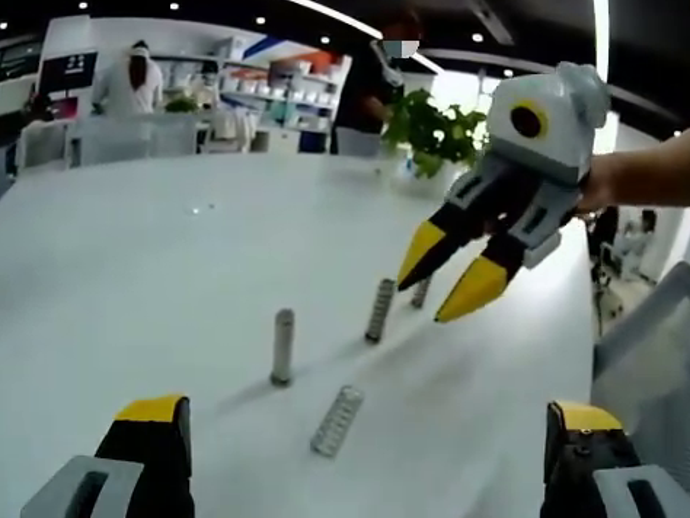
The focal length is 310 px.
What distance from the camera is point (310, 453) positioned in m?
0.153

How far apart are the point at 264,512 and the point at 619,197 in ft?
1.169

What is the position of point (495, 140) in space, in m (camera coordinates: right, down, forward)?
(0.107, -0.086, 0.191)

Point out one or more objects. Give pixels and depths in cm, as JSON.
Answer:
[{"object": "sprung pin", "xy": [380, 310], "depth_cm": 23.8}]

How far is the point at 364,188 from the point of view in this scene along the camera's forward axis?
0.829 meters

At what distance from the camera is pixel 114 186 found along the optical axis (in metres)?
0.527

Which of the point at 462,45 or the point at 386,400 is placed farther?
the point at 462,45

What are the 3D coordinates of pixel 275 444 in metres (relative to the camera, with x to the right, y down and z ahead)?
(-0.043, 0.108, 0.154)

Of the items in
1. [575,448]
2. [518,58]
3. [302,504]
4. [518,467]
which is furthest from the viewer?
[518,58]

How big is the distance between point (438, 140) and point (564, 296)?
0.583 m

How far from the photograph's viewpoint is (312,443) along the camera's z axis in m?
0.159

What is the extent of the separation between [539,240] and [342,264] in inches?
10.04

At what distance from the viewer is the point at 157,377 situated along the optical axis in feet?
0.570

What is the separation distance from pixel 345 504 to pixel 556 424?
11.5 centimetres

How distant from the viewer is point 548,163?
165 millimetres

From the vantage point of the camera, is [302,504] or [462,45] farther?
[462,45]

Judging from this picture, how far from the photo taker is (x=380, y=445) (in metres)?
0.163

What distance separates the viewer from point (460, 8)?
2990 mm
